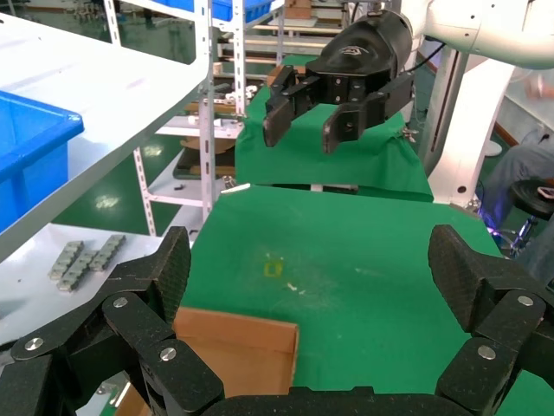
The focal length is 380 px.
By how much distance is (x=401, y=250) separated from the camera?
728mm

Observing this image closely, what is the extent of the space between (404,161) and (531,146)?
1.07m

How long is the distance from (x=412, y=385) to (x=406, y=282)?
0.20 metres

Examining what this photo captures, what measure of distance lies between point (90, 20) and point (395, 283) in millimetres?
5402

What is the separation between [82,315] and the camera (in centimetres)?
10.3

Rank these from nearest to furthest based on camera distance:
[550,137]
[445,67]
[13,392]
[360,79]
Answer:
[13,392] < [360,79] < [445,67] < [550,137]

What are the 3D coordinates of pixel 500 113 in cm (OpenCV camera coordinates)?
(216.5, -90.8, 359.9)

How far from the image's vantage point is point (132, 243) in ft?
2.91

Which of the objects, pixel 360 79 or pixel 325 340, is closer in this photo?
pixel 360 79

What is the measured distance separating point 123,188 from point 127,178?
4.84 inches

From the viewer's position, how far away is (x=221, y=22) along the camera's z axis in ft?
4.34

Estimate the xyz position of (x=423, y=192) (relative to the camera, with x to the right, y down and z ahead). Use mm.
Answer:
(516, -53, 1315)

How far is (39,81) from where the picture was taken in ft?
1.88

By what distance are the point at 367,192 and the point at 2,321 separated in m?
1.15

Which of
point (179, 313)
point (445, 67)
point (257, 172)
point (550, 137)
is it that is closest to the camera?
point (179, 313)

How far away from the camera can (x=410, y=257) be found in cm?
70.9

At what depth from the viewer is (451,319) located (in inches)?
23.21

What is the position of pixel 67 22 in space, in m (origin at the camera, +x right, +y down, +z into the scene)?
(-2.480, -2.195, 4.496)

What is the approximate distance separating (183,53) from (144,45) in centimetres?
58.4

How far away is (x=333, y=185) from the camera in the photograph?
4.688ft

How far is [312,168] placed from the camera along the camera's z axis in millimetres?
1397

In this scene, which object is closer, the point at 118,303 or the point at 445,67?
the point at 118,303

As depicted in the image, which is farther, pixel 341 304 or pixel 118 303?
pixel 341 304
